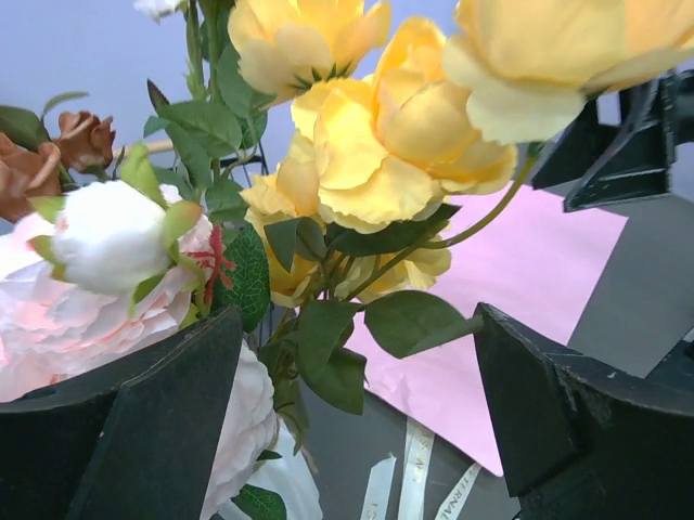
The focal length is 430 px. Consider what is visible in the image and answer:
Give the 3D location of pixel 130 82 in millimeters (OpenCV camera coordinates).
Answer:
(-355, -285, 670)

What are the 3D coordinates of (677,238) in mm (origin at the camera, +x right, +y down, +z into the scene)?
(555, -37, 716)

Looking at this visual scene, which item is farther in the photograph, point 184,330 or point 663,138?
point 663,138

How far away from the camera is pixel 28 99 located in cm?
60.6

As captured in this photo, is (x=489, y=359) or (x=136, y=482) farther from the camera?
(x=489, y=359)

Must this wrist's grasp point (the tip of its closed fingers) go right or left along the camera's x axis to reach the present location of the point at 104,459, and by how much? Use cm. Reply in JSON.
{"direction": "left", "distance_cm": 4.3}

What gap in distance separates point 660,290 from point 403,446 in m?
0.47

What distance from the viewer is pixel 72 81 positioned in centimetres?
62.4

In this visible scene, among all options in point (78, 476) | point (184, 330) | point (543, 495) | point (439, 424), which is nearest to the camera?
point (78, 476)

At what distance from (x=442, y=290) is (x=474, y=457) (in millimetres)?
268

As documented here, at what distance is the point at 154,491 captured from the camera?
0.09m

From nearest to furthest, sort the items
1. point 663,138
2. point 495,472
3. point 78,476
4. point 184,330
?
point 78,476
point 184,330
point 663,138
point 495,472

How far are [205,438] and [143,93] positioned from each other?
727mm

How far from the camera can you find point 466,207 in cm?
80.6

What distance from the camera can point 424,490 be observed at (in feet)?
1.54

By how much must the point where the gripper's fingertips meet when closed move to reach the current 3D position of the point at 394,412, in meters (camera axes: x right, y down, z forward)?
(0.052, 0.173, 0.388)

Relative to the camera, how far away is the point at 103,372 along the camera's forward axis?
0.09 meters

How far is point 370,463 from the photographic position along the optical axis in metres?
0.50

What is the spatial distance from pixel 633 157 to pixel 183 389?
39.3cm

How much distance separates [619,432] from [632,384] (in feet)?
0.06

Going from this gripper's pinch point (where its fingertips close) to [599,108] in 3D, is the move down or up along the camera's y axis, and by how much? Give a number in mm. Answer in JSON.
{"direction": "up", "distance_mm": 180}

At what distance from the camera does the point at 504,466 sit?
118 mm

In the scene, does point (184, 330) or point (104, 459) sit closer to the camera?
point (104, 459)

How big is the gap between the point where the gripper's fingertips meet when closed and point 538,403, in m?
0.07

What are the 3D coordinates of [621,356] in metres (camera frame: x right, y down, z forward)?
(0.365, 0.130, 0.568)

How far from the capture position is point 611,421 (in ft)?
0.22
